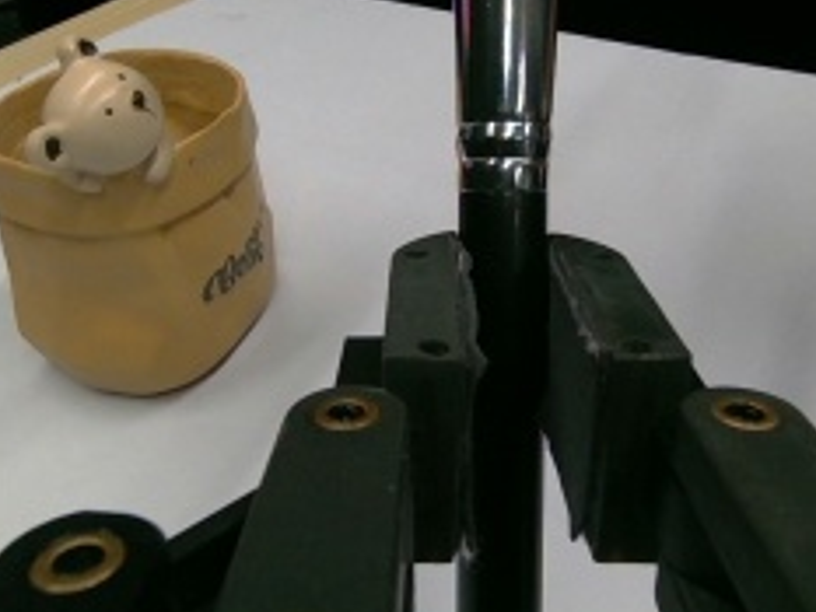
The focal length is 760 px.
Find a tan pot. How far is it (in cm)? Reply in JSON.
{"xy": [138, 257], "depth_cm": 20.3}
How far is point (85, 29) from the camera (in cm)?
48.3
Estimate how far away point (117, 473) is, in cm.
21.4
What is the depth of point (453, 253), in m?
0.094
